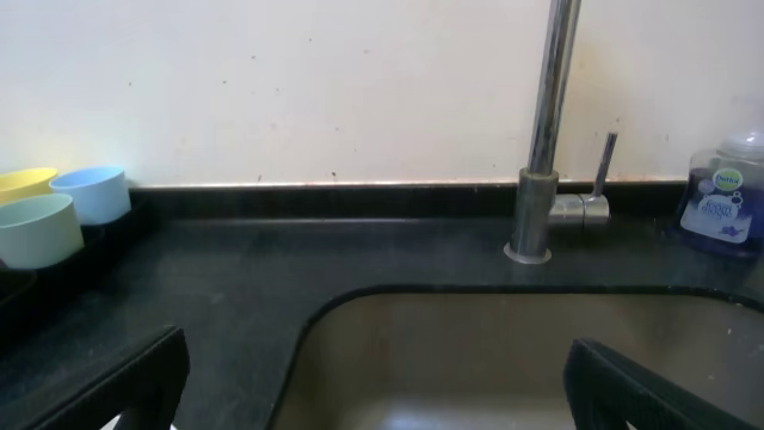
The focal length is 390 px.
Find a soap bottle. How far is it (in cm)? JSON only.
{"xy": [725, 196], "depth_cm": 39.4}
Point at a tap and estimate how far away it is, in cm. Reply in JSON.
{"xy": [543, 142], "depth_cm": 36.3}
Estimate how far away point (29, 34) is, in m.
0.443
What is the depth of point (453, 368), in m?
0.367
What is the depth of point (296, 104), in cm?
46.1
